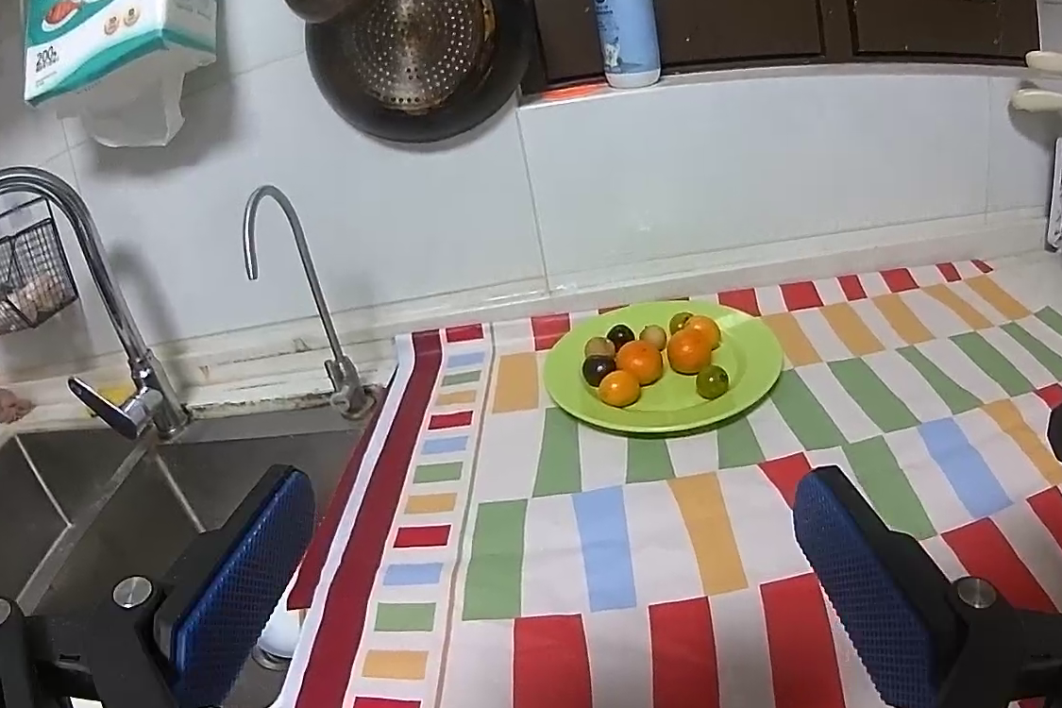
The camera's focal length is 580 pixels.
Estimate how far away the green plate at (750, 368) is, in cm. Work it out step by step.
Physical span ~ 22.1 cm
Edges: (542, 374), (784, 362)
Span in pixels = sqrt((784 - 542)**2 + (374 - 362)**2) = 242 px
Depth = focal length * physical span / span in pixels = 580 * 22.1 / 242 = 53.0 cm
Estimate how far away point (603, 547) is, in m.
0.357
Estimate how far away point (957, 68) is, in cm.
56.3
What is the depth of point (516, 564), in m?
0.355
